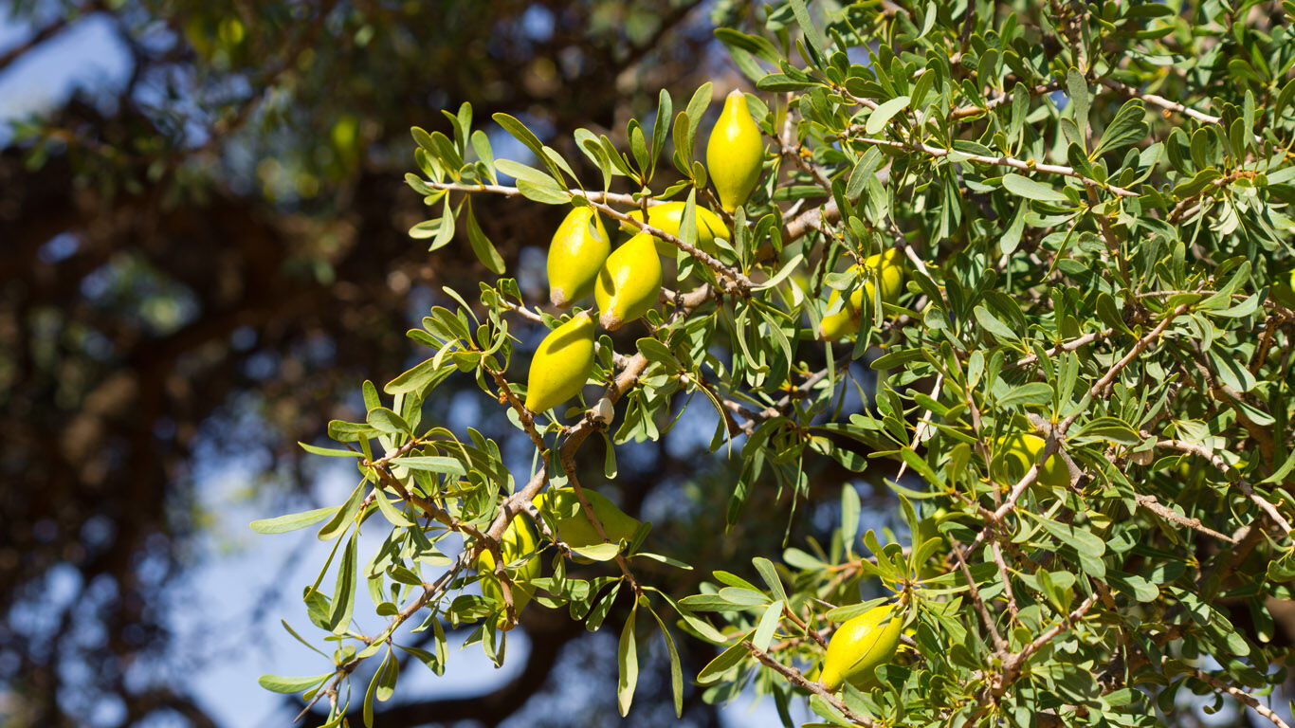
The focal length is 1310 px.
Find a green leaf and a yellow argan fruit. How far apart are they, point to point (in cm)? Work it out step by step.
Green leaf: at (627, 664), depth ~ 40.8 cm
Yellow argan fruit: at (735, 153), depth ~ 41.4 cm
Offset in the image plane ~ 16.4 cm
Depth offset = 41.4 - 40.8 = 0.6 cm
Straight-line distance = sqrt(offset in the image plane**2 + depth offset**2) = sqrt(16.4**2 + 0.6**2) = 16.4 cm
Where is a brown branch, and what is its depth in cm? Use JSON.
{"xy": [994, 159], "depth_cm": 39.6}
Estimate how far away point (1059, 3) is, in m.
0.457
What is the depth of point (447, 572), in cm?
38.1
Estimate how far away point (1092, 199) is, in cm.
40.4
